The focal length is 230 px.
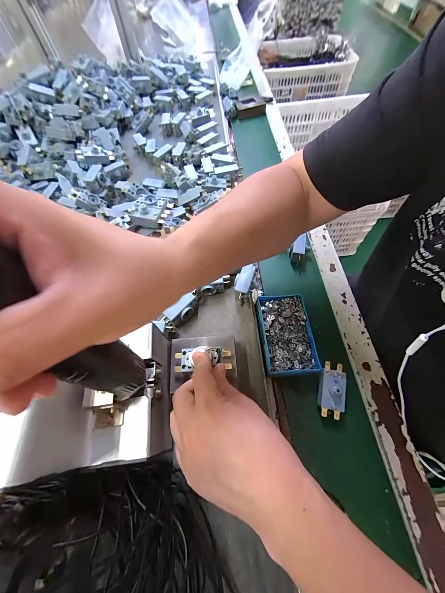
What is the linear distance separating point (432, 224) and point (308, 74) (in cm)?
132.3

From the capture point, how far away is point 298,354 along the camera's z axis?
32.8 cm

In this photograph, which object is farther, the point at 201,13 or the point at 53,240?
the point at 201,13

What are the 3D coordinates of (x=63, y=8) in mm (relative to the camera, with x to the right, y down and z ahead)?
(-953, -1724, 1391)

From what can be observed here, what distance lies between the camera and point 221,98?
2.134 feet

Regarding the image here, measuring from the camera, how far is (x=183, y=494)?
0.790 ft

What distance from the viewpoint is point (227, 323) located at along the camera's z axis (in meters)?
0.334

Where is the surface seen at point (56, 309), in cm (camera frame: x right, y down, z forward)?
(-5.5, 0.4, 7.7)

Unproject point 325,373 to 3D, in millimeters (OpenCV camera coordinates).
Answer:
(134, 100, 303)

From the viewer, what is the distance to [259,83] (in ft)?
2.383

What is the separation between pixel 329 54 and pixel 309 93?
0.708ft

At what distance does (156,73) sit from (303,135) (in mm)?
671

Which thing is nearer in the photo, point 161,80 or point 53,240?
point 53,240

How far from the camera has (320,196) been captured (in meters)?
0.257

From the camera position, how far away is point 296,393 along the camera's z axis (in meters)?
0.318

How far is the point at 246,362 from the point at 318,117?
1101mm

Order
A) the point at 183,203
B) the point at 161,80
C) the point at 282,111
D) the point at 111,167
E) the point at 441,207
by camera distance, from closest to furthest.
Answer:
the point at 441,207, the point at 183,203, the point at 111,167, the point at 161,80, the point at 282,111

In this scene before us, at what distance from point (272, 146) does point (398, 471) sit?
26.92 inches

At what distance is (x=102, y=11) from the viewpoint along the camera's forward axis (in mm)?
675

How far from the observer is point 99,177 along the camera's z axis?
429mm

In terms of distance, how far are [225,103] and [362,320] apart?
666 mm

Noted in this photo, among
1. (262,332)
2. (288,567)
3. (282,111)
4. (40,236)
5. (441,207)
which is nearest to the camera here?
(40,236)

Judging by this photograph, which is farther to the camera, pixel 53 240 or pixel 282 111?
pixel 282 111
